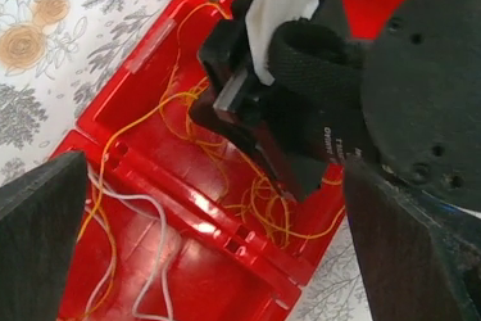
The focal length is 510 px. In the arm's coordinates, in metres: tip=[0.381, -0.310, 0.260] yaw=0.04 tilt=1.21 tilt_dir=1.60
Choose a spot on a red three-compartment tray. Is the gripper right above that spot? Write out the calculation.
Red three-compartment tray: at (236, 280)
Spot straight below the gripper: (210, 223)
Gap right in the picture ≈ 0.020 m
Gap up in the picture ≈ -0.033 m
Picture right, in the arm's axes = (cos(yaw), sin(yaw)) = (cos(0.04), sin(0.04)) = (0.999, 0.040)
Picture up, in the arm's axes = (-sin(yaw), cos(yaw)) = (-0.040, 0.999)
Move = gap right × picture right + gap up × picture up = 0.020 × (0.999, 0.040) + (-0.033) × (-0.040, 0.999) = (0.021, -0.032) m
Goal = tip + move = (0.381, -0.310) + (0.021, -0.032) = (0.402, -0.342) m
Distance to move = √(0.021² + (-0.032)²) = 0.038 m
Lined up (within 0.02 m)? 0.038 ≥ 0.02, so no
